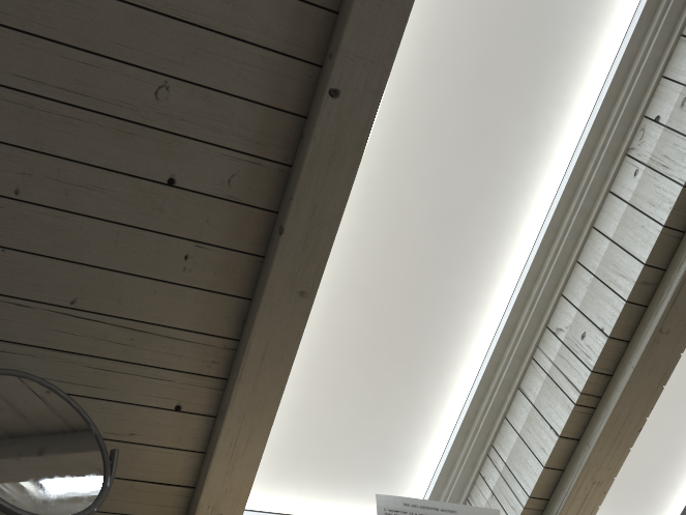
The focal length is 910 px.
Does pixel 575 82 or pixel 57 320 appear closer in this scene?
pixel 57 320

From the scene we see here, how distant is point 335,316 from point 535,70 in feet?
1.65

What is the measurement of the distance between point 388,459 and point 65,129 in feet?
2.94

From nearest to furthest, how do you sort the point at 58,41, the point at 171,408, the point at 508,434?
the point at 58,41, the point at 171,408, the point at 508,434

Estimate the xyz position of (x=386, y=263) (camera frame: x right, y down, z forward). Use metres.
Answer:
(0.07, 0.01, 1.54)

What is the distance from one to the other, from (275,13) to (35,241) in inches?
15.3

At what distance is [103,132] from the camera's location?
43.3 inches

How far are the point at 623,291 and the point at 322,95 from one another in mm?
583

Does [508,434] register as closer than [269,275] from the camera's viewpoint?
No

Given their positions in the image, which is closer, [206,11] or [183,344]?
[206,11]

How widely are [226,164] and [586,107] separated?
0.67m

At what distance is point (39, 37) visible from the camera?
1.05 metres

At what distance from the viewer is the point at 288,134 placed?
1.16 meters

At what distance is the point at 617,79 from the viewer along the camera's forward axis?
1.46 metres

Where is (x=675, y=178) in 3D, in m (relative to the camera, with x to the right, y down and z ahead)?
(0.48, -0.11, 1.35)

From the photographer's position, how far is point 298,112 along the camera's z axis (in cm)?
115

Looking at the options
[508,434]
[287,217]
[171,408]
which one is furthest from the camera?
[508,434]

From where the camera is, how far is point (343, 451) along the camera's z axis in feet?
5.46

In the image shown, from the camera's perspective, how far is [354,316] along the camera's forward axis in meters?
1.56

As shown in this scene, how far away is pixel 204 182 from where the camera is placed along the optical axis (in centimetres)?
115

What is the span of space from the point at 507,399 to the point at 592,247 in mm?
311

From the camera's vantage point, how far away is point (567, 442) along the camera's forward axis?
1459 millimetres

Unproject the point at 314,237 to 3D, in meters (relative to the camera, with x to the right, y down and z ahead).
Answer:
(-0.04, -0.02, 1.17)
